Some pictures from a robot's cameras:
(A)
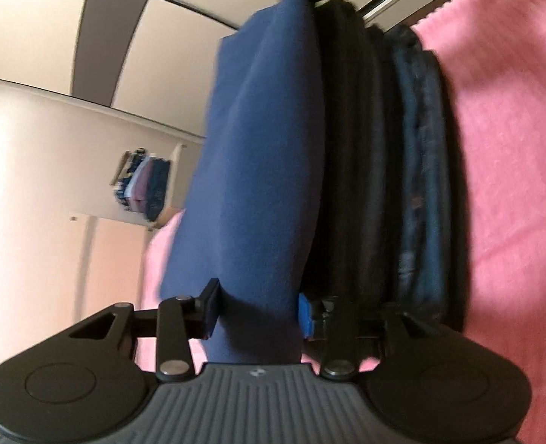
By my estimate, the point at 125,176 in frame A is 147.6 centimeters from the camera.
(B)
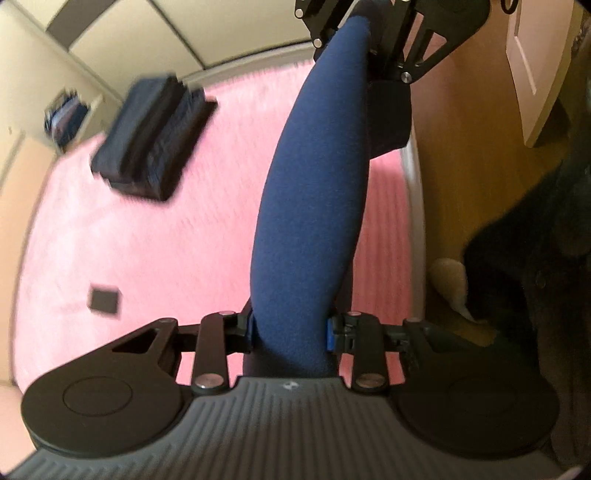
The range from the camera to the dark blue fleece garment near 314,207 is 10.8 centimeters.
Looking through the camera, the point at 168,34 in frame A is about 114.0 centimeters away.
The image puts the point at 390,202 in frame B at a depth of 44.5 centimeters.
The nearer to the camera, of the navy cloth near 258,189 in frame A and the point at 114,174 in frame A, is the navy cloth near 258,189 in frame A.
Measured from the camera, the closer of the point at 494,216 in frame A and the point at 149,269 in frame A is the point at 494,216 in frame A.
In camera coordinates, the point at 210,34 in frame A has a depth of 117.2 centimeters.
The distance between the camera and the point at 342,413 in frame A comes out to 4.7 centimeters.
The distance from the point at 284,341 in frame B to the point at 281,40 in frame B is 179.4 centimeters.
